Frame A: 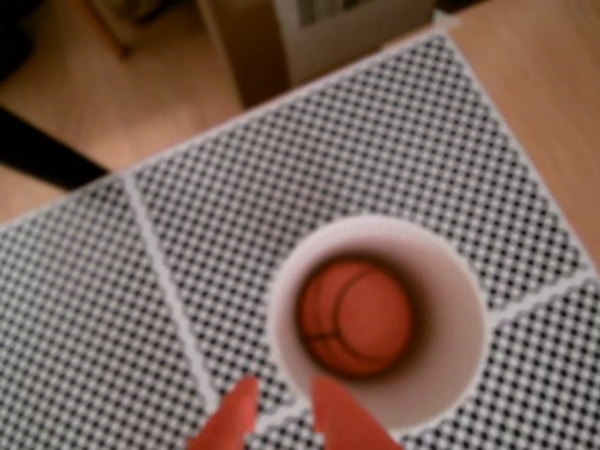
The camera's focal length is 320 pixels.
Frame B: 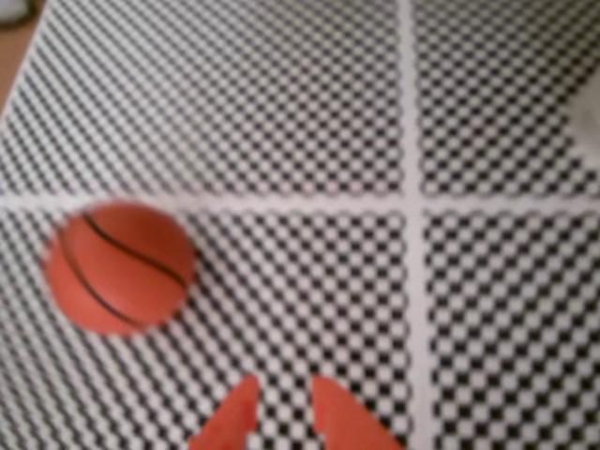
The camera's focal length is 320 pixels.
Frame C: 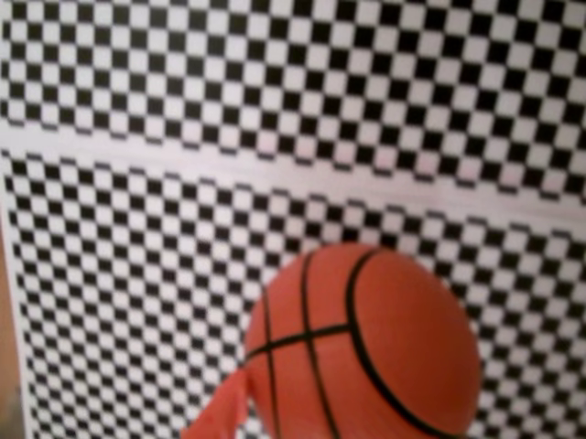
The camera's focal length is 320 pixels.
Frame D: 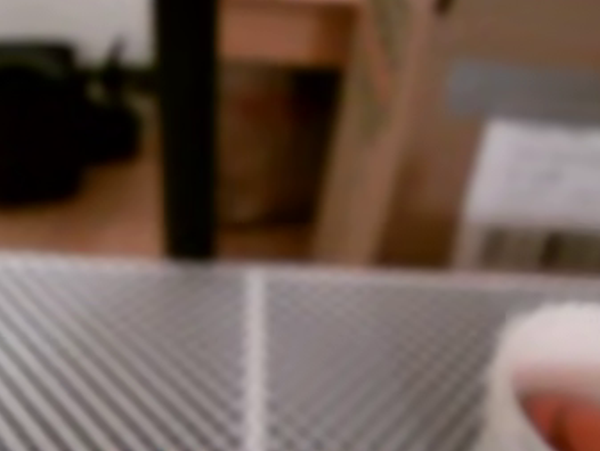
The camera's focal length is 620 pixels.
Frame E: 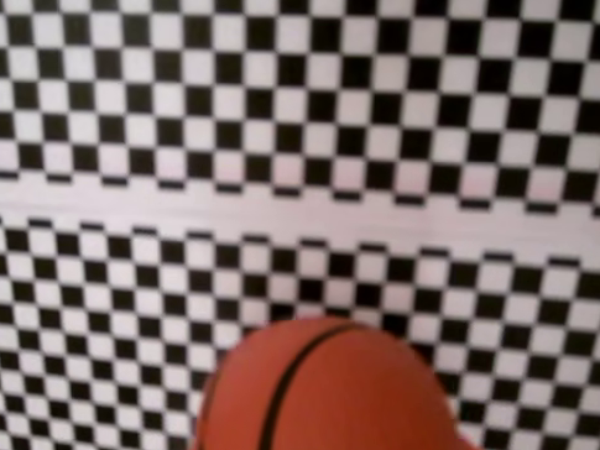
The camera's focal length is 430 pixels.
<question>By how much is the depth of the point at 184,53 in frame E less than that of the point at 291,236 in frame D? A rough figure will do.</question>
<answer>101 cm</answer>
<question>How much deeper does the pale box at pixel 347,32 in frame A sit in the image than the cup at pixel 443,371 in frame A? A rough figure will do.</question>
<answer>around 25 cm</answer>
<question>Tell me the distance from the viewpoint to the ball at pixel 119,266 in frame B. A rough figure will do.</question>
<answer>around 13 cm</answer>
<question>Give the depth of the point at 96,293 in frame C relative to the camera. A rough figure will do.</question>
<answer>around 14 cm</answer>
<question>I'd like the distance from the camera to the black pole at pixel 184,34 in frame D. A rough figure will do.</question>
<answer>around 29 cm</answer>
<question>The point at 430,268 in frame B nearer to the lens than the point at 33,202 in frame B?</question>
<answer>yes</answer>
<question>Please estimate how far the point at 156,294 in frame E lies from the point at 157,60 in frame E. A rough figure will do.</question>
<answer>around 6 cm</answer>
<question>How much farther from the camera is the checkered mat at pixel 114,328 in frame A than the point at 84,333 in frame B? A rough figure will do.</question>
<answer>6 cm</answer>
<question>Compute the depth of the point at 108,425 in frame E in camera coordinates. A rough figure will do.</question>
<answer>around 13 cm</answer>
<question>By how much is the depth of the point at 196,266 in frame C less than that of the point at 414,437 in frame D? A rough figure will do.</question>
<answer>16 cm</answer>
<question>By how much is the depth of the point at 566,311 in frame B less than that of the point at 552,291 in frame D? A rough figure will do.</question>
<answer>22 cm</answer>
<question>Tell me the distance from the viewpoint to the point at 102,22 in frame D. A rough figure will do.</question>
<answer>around 117 cm</answer>
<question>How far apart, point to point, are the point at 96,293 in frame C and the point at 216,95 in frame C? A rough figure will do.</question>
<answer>around 10 cm</answer>
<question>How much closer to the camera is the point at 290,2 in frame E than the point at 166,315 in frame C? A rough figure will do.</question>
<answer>4 cm</answer>
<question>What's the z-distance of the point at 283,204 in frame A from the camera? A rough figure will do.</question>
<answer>around 25 cm</answer>
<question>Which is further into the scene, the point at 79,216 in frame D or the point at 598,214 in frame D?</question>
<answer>the point at 79,216 in frame D</answer>
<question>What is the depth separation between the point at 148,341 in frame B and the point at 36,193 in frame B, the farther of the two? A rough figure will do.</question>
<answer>around 3 cm</answer>
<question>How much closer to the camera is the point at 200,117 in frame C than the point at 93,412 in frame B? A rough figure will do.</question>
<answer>5 cm</answer>
